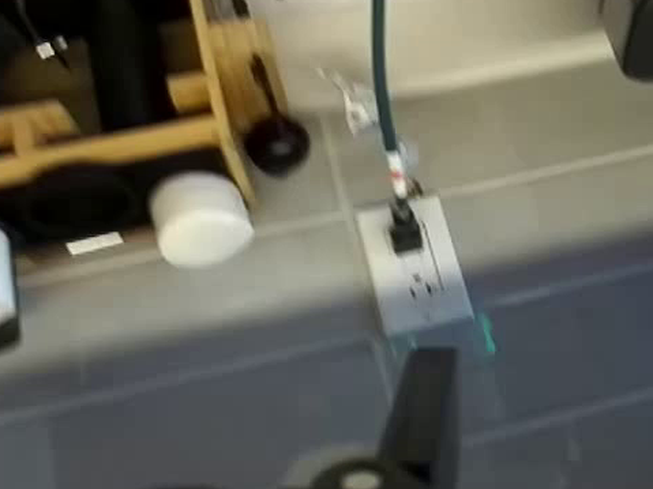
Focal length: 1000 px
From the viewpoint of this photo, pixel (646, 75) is 27 in away.
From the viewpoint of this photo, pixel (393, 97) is 34 in away.
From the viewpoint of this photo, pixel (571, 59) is 34 in away.
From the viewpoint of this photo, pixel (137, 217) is 30 in away.
